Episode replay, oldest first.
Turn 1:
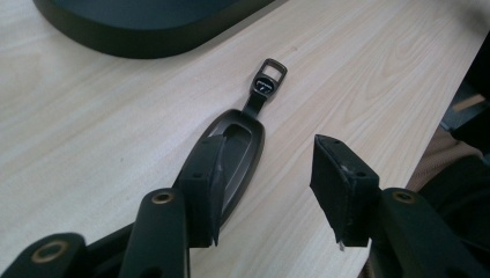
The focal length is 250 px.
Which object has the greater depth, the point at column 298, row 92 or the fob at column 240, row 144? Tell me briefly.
The point at column 298, row 92 is deeper.

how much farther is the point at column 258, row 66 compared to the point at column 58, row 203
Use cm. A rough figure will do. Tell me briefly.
7cm more distance.

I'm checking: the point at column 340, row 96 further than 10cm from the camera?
yep

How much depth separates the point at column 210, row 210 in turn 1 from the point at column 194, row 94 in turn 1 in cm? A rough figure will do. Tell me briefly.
11cm, approximately.

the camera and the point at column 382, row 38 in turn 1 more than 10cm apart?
yep

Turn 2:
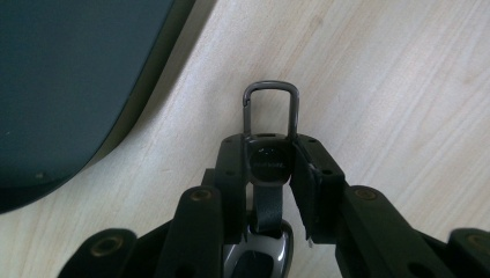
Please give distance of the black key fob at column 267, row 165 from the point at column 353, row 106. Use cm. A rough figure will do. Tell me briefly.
It comes to 6cm.

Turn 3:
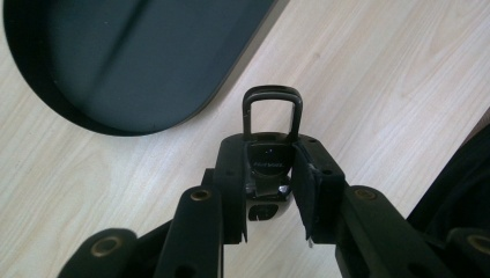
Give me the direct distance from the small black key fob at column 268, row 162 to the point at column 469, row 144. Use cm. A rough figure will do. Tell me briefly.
Around 30cm.

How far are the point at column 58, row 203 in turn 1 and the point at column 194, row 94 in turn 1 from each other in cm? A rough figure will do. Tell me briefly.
Around 11cm.

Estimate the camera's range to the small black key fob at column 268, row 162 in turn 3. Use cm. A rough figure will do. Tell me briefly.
Somewhere near 10cm.

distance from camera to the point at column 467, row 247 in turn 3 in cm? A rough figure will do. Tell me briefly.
Roughly 5cm.

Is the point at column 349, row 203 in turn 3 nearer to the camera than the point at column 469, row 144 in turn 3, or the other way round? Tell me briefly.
The point at column 349, row 203 in turn 3 is closest.

